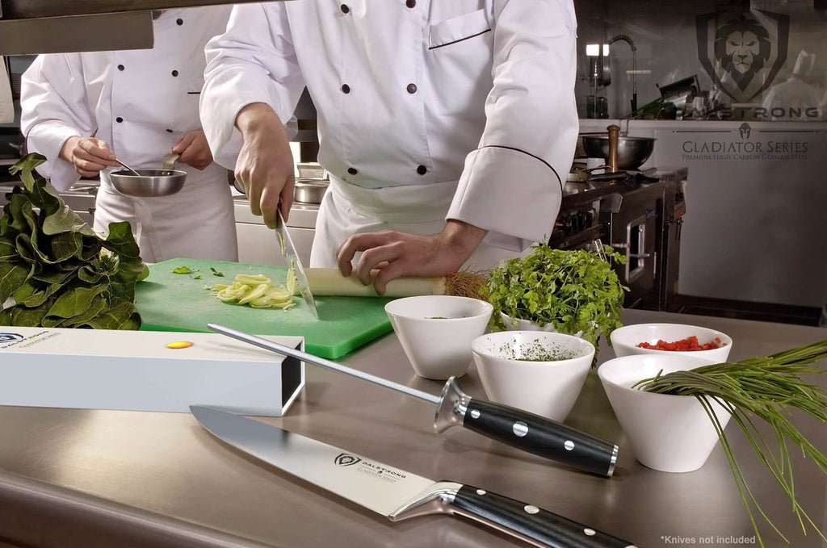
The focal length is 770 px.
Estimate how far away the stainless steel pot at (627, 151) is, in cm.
282.0
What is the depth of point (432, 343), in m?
0.84
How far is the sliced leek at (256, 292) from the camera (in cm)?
118.7
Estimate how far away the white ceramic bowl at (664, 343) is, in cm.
76.8
